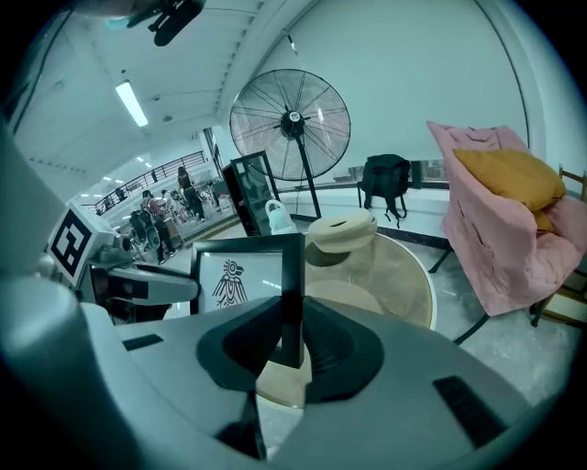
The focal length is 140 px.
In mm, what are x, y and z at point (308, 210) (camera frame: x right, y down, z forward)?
(200, -291, 1893)

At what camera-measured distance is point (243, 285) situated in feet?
0.396

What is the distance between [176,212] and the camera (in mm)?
3554

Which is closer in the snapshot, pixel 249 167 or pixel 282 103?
pixel 282 103

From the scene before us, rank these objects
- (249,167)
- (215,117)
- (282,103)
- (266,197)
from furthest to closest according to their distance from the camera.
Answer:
(215,117)
(266,197)
(249,167)
(282,103)

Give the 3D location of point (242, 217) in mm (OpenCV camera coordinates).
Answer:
(-728, -208, 1898)

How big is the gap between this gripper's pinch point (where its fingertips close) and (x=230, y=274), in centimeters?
5.9

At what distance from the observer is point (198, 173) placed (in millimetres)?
4282

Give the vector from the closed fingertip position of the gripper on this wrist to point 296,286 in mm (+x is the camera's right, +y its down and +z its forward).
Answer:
(9, -9, 0)

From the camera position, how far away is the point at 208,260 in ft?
0.451

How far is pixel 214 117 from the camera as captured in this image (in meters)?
2.592

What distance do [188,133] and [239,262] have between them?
4.152 meters

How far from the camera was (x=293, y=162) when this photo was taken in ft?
3.135

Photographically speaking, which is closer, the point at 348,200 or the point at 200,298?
the point at 200,298

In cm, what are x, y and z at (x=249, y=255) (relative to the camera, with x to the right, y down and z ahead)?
(-4.1, 2.2, 12.2)

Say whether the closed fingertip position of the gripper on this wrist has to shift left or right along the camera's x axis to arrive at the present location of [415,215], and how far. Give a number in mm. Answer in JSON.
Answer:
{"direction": "right", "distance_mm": 928}

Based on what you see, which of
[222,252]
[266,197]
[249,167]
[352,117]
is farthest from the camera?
[266,197]

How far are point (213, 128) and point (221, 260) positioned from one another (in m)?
4.833

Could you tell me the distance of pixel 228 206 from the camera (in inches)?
131.53

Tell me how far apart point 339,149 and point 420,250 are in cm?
96.5

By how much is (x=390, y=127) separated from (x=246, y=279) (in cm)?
140.7

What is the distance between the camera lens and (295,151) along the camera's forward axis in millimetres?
908

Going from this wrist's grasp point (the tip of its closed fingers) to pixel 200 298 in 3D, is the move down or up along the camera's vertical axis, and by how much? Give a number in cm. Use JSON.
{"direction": "down", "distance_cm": 2.9}

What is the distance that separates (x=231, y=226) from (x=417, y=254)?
10.839 feet

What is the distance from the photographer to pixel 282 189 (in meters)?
2.529

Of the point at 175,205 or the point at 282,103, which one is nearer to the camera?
the point at 282,103
